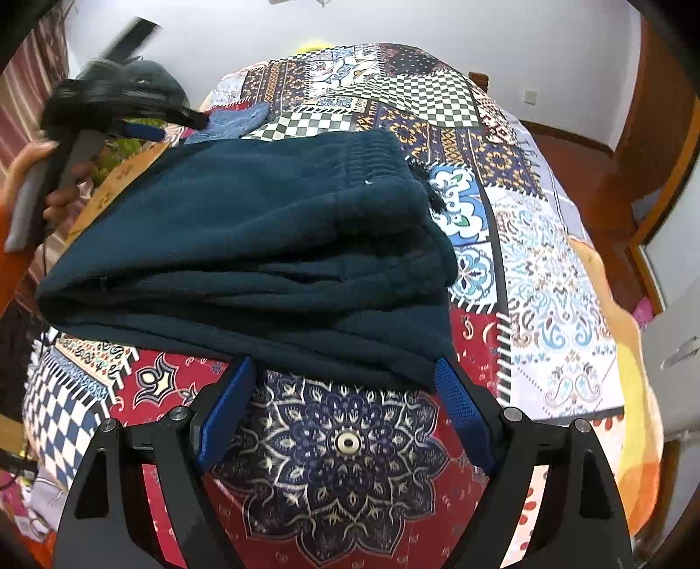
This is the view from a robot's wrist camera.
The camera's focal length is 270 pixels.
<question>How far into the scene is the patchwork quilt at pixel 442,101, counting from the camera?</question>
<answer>It's about 379 millimeters away.</answer>
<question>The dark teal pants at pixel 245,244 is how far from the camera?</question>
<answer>103 millimeters.</answer>
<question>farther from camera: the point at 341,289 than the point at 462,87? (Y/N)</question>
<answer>N</answer>
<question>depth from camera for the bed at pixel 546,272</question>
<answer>197 millimeters, roughly.</answer>
